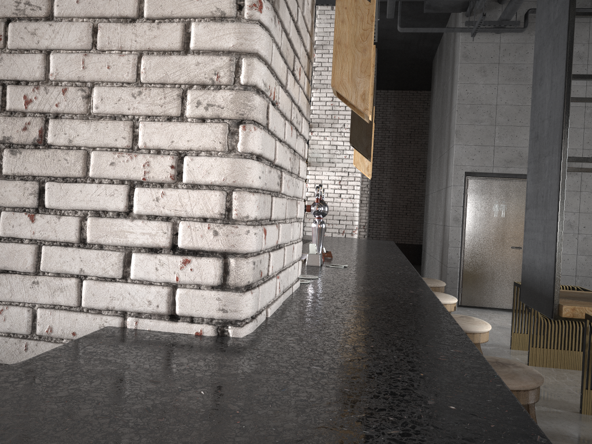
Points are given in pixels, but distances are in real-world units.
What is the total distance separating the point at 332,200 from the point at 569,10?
4.64 meters

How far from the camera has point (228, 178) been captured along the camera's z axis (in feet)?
3.42

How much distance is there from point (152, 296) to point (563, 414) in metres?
3.63

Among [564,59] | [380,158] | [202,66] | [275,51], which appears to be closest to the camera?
[202,66]

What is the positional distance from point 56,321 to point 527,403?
5.27ft

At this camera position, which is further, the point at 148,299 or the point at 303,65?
the point at 303,65

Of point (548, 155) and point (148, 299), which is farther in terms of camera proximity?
point (548, 155)

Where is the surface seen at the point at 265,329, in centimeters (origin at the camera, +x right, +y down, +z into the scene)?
(-7, 26, 112)

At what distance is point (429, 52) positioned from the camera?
1130 centimetres

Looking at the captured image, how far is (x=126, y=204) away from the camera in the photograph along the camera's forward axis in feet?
3.54

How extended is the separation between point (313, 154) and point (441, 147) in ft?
8.73

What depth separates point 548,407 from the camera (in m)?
3.78

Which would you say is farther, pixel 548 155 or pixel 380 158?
pixel 380 158

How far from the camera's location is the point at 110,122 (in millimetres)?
1085

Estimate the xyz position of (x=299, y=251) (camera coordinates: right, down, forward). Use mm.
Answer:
(13, 136, 1757)

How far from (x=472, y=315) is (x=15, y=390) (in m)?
7.29

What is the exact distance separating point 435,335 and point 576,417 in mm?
3191

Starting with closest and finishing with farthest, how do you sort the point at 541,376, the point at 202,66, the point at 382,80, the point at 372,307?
the point at 202,66 < the point at 372,307 < the point at 541,376 < the point at 382,80

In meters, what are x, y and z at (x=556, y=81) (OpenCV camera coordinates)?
(2.06, -1.03, 4.06)

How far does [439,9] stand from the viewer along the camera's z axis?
25.3 feet

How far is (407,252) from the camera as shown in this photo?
14655mm

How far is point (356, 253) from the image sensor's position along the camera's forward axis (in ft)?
11.4

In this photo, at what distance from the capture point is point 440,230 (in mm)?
8828
